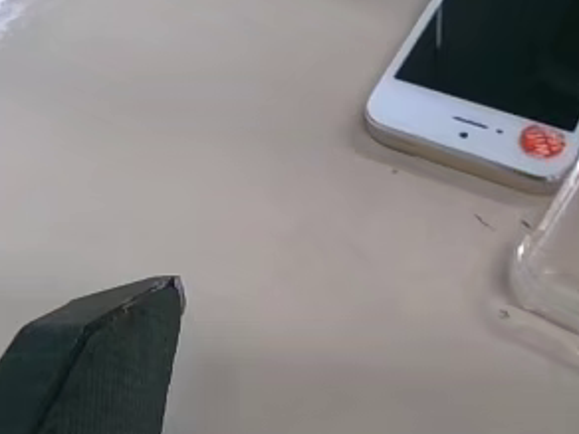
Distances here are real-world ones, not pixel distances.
Now find how far the spot at pixel (536, 96) is from the spot at pixel (371, 68).
About 4 centimetres
Now find how far the spot at pixel (147, 187) is from the spot at pixel (453, 109).
About 8 centimetres
Now find how far the spot at pixel (415, 246) is from the spot at pixel (274, 24).
About 8 centimetres
Is the camera more than 40 centimetres away from the spot at pixel (453, 109)?
No
What's the distance to the spot at pixel (371, 68) from the camera position?
About 21 centimetres
Checking: how far is the spot at pixel (415, 246) from my camera right now?
About 17 centimetres
which of the spot at pixel (395, 129) and the spot at pixel (274, 24) does the camera see from farther away
The spot at pixel (274, 24)
Estimate the distance from the camera to the spot at pixel (536, 96).
About 19 centimetres
